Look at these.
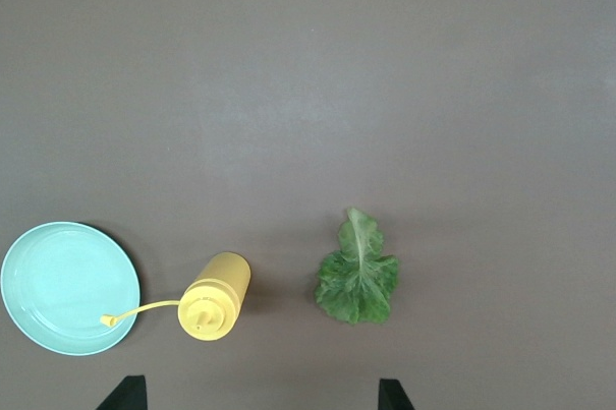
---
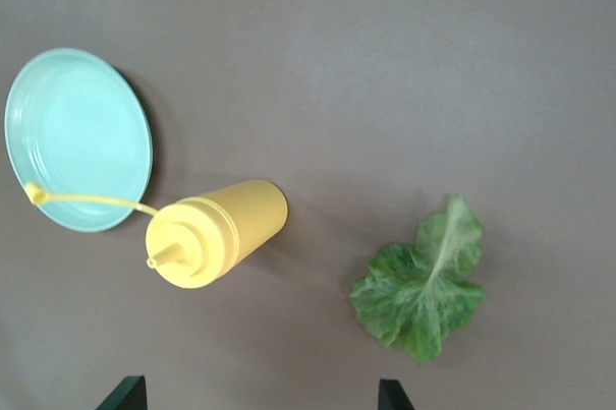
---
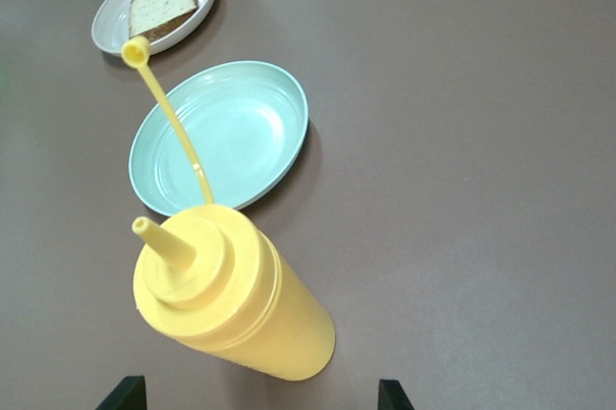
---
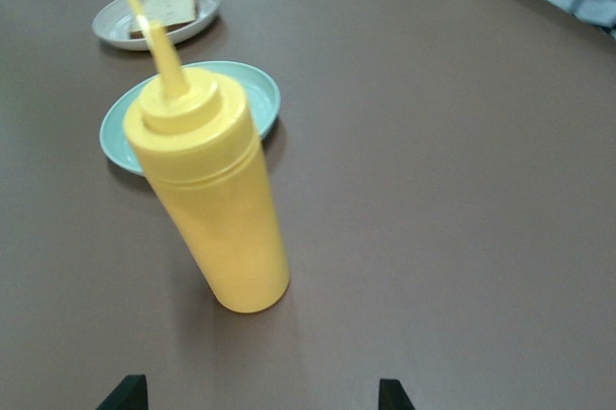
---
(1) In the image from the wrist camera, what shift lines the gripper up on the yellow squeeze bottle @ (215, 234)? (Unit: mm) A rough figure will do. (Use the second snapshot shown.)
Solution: 40 left, then 54 up
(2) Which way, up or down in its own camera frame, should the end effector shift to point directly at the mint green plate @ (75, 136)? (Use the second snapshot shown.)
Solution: up
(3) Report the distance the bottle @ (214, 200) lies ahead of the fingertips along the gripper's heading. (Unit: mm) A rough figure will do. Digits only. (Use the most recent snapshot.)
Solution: 42
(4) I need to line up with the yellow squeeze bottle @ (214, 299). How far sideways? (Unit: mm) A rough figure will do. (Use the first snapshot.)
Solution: 68 left
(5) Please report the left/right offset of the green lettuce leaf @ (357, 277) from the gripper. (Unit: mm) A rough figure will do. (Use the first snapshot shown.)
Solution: 105 right
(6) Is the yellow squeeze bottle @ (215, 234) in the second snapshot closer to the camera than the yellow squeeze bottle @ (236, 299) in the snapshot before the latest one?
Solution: No.
